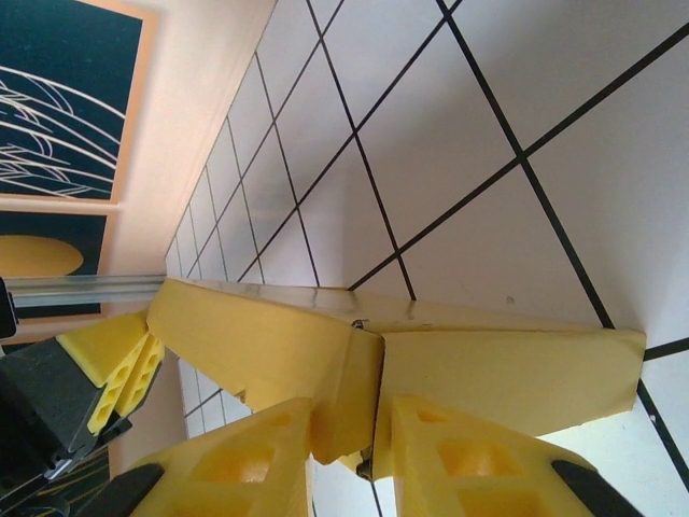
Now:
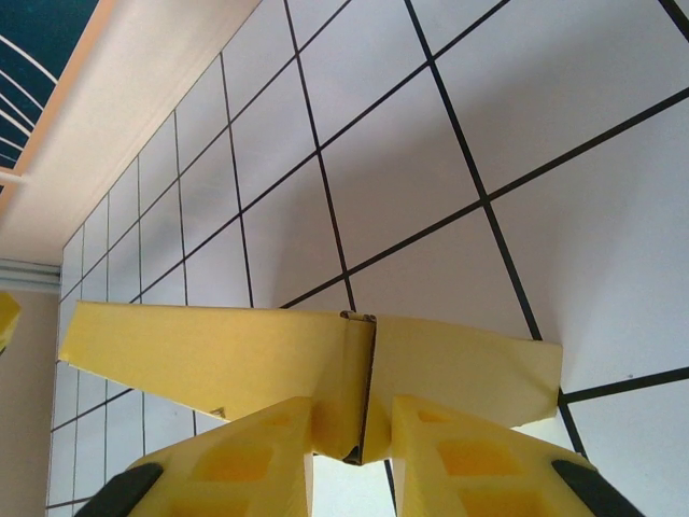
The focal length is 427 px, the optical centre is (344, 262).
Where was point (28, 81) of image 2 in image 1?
[103, 122]
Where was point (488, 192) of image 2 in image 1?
[523, 147]
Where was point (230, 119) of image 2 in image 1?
[274, 115]
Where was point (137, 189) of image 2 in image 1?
[210, 196]
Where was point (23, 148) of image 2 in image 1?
[113, 180]
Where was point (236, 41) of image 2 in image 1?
[267, 37]
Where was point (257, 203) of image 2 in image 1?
[310, 193]
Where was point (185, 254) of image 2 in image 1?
[258, 251]
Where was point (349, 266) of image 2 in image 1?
[399, 244]
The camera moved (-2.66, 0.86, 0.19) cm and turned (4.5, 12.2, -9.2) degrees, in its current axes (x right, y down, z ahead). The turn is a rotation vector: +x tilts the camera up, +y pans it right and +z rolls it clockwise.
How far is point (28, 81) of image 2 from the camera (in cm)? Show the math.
Match in image 1: (103, 122)
Lens distortion: small
With the camera's turn undone = (103, 122) rotated by (-4.5, -12.2, 9.2) degrees = (3, 91)
Disparity in x = 3 - 28 = -25 px
Pixels from centre = 3 - 344 = -341 px
Depth = (focal length * move right - pixels from centre * move ahead) / disparity = (427 * (-2.66) - (-341) * 0.19) / (-25) = (-1135.82 - (-64.79)) / (-25) = -1071.03 / (-25) = 42.8 cm
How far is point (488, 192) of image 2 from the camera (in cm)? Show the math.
Match in image 1: (523, 147)
Lens distortion: small
With the camera's turn undone = (523, 147) rotated by (-4.5, -12.2, 9.2) degrees = (434, 209)
Disparity in x = 434 - 488 = -54 px
Pixels from centre = 434 - 344 = 90 px
Depth = (focal length * move right - pixels from centre * move ahead) / disparity = (427 * (-2.66) - 90 * 0.19) / (-54) = (-1135.82 - 17.1) / (-54) = -1152.92 / (-54) = 21.4 cm
